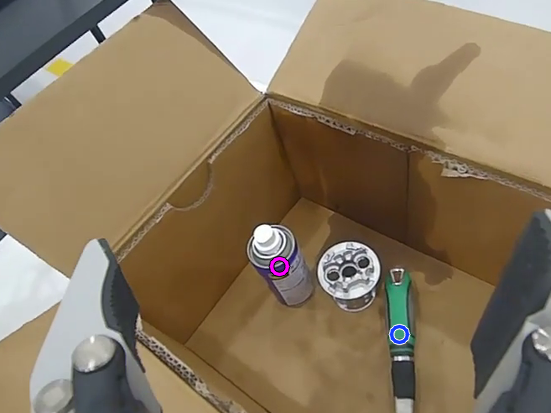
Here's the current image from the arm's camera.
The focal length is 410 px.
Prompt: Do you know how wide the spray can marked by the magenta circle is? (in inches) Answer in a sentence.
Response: The spray can marked by the magenta circle measures 1.6 inches across.

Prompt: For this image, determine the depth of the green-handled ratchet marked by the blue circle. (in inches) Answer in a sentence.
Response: The green-handled ratchet marked by the blue circle appears at a camera distance of 14.2 inches.

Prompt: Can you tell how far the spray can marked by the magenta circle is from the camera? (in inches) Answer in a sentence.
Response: The spray can marked by the magenta circle has a depth from the camera of 13.6 inches.

